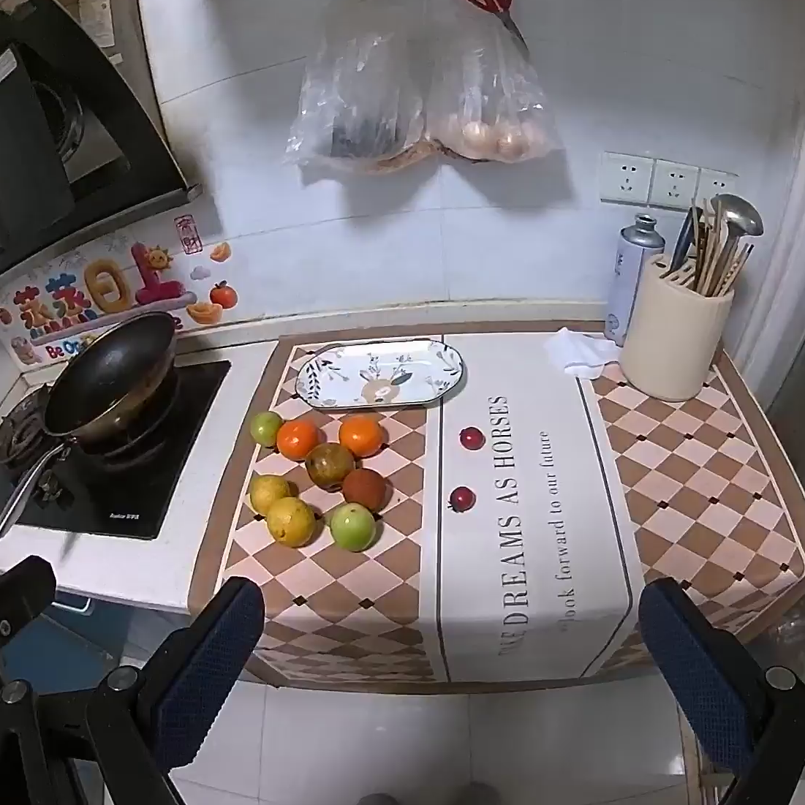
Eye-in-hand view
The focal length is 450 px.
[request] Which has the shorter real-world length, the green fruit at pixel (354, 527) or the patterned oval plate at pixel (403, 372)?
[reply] green fruit
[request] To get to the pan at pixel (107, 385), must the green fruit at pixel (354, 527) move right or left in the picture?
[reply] left
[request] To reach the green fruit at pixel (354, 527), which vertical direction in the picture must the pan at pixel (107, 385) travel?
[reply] down
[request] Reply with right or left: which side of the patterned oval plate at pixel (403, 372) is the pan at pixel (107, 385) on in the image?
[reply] left
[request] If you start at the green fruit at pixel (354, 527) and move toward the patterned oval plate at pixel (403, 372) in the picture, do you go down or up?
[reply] up
